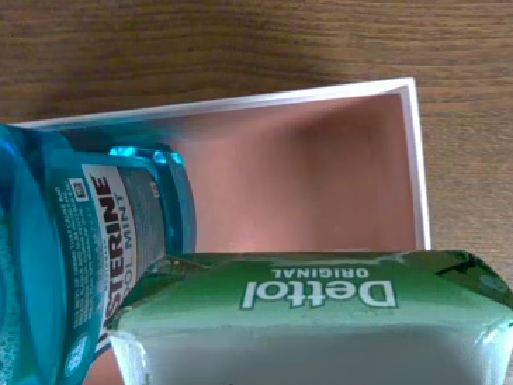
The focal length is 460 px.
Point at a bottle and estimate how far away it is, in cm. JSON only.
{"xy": [28, 225], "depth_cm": 9.9}
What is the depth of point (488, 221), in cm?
23.1
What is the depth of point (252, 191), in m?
0.225
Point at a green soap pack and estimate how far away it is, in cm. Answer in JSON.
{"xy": [312, 363], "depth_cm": 5.8}
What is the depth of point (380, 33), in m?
0.216
